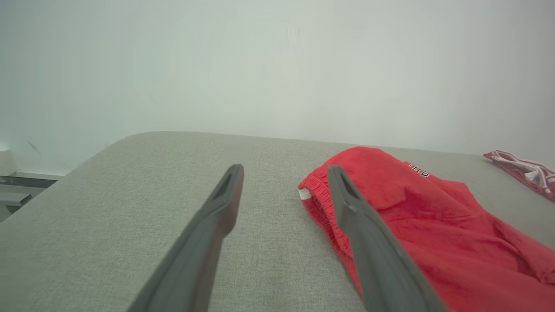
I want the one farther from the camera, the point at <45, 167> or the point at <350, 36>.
the point at <45, 167>

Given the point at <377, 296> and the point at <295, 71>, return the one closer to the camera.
the point at <377, 296>

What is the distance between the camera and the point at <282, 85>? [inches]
around 24.5 in

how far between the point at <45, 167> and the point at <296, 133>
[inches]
around 35.8 in

